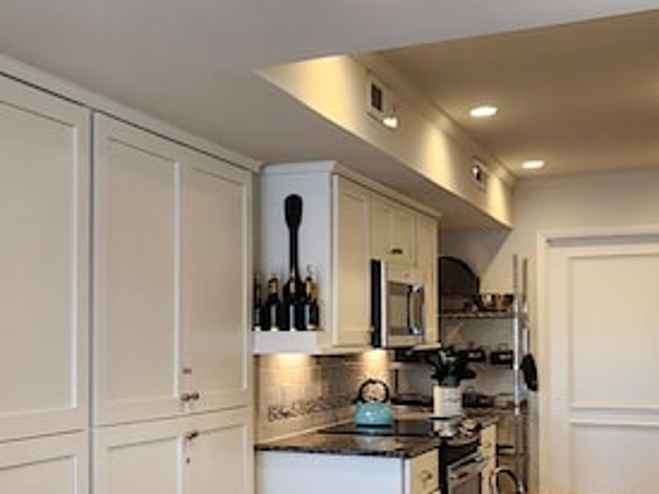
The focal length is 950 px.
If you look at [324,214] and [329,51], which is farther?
[324,214]

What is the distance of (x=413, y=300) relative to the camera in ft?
16.6

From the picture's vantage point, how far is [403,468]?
3.74 metres

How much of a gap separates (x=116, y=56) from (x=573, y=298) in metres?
4.58

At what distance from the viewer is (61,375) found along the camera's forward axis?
2590mm

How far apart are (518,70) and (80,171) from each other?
6.45ft

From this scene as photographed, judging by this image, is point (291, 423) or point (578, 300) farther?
point (578, 300)

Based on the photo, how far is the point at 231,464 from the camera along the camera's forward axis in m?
3.64

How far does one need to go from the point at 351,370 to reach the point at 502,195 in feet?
5.64

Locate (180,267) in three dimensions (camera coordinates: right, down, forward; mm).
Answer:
(-518, 71, 3283)

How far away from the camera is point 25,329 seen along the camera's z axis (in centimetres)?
244

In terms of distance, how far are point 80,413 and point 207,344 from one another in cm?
85

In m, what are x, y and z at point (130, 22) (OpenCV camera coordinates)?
(-0.46, -0.52, 2.21)

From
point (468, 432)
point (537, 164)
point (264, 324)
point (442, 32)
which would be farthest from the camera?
point (537, 164)

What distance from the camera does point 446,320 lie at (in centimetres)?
650

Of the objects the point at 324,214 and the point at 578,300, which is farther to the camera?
the point at 578,300

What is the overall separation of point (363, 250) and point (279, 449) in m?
1.03

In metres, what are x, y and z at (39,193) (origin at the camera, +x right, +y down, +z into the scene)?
(-0.79, -0.15, 2.53)

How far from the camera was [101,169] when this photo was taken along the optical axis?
2.84 m

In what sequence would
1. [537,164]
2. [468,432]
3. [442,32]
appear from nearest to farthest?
[442,32], [468,432], [537,164]

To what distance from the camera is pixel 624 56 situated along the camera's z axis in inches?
151

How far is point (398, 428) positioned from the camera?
4686mm

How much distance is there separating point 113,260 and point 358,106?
45.6 inches
